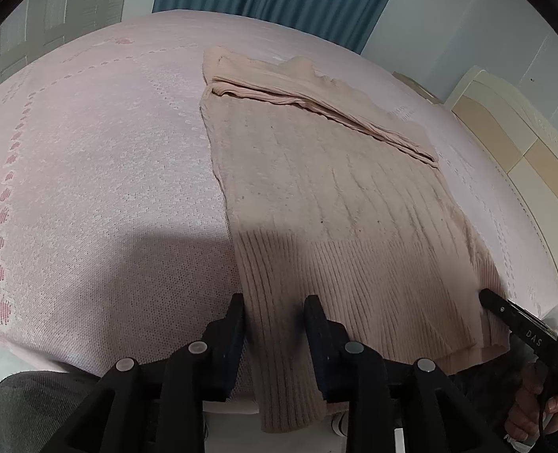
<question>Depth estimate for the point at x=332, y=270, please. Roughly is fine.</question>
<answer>14 cm</answer>
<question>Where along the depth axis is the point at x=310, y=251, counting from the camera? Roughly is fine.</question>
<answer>14 cm</answer>
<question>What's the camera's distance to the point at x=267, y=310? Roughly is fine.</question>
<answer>11 cm</answer>
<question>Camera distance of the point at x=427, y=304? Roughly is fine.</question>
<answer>16 cm</answer>
